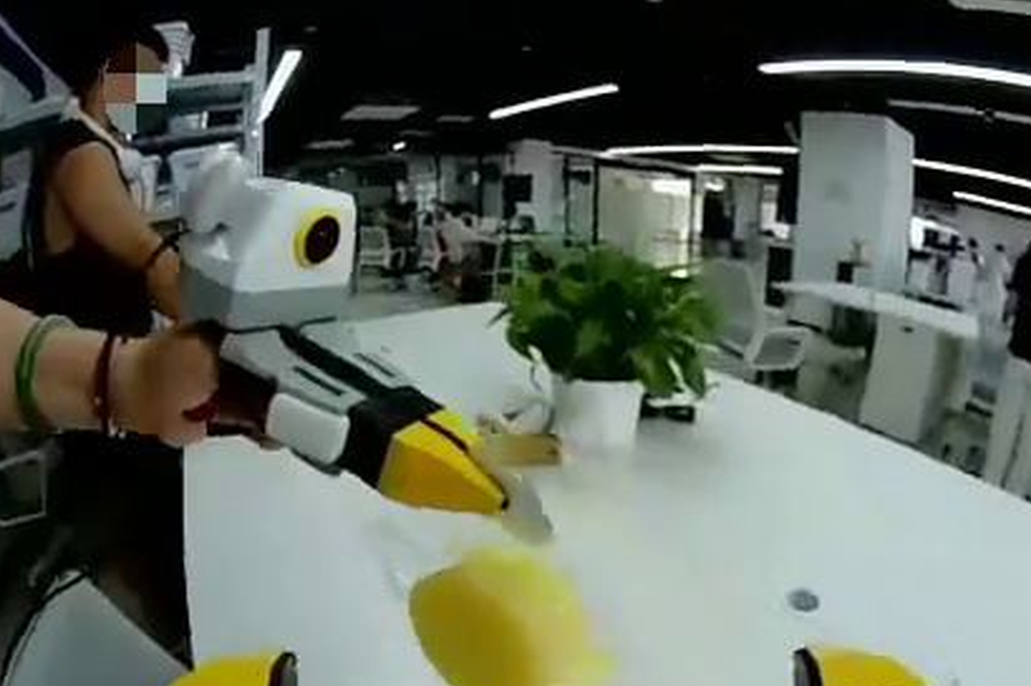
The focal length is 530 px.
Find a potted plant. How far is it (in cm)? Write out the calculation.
Position in the image: (618, 326)
Endpoints: (547, 365), (696, 286)
Size in pixels = √((696 - 547)² + (365 - 286)²) = 169 px
True size ≈ 26.9 cm
Distance = focal length × true size / size in pixels = 530 × 26.9 / 169 = 84.4 cm
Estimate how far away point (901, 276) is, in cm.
450.3
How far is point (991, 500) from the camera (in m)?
0.703
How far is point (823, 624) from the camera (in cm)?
49.1
